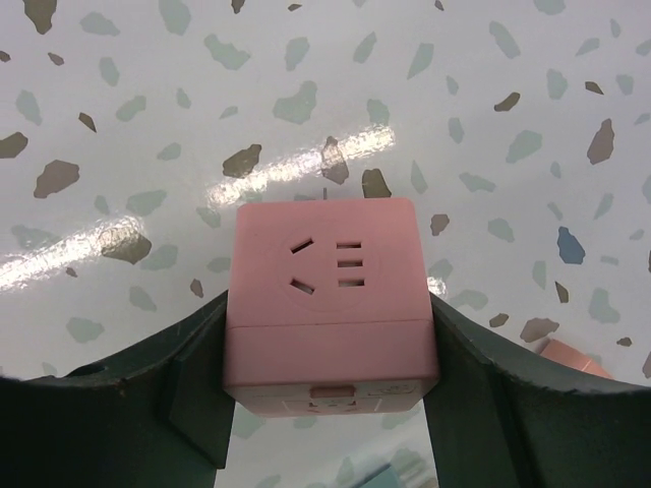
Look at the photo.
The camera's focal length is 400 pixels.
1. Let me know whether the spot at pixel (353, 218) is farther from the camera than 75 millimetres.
Yes
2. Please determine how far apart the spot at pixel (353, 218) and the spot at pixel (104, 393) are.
87 millimetres
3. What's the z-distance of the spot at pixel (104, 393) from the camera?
56 millimetres
